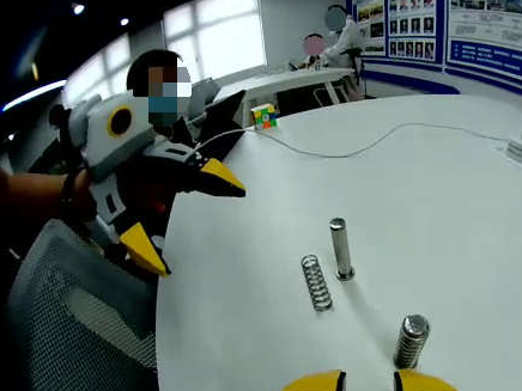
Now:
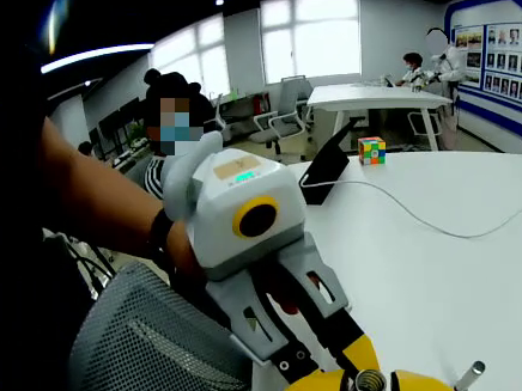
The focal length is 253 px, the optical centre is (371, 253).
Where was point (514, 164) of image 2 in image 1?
[407, 102]
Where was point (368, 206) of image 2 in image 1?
[256, 157]
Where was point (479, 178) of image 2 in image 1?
[367, 116]
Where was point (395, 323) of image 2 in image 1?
[274, 231]
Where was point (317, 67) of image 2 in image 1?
[223, 67]
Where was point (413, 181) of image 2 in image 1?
[301, 130]
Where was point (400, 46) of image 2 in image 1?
[302, 30]
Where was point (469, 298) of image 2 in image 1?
[349, 197]
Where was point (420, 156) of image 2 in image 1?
[312, 112]
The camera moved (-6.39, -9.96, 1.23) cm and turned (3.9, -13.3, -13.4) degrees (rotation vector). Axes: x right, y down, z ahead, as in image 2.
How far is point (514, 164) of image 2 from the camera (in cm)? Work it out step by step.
Same point in image 1: (407, 102)
Lens distortion: too large to triangulate
Depth by eye ≈ 63.6 cm
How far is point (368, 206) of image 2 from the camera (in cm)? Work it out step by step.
Same point in image 1: (256, 157)
Lens distortion: too large to triangulate
Depth by eye ≈ 45.2 cm
